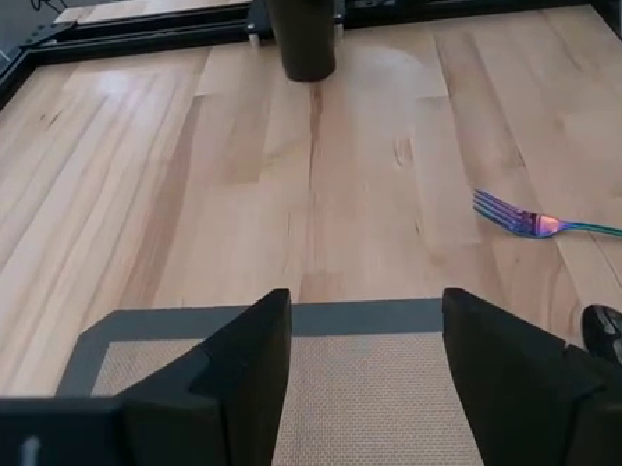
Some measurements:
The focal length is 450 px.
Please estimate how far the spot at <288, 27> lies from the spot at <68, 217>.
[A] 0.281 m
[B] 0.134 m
A
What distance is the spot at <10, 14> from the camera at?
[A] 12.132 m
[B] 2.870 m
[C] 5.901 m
B
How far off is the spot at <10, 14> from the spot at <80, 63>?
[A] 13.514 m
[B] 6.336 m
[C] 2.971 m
C
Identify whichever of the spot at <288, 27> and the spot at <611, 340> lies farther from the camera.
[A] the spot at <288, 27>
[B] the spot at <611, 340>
A
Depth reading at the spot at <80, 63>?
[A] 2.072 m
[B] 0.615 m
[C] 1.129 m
B
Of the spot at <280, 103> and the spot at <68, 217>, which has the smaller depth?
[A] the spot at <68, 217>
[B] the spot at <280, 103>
A
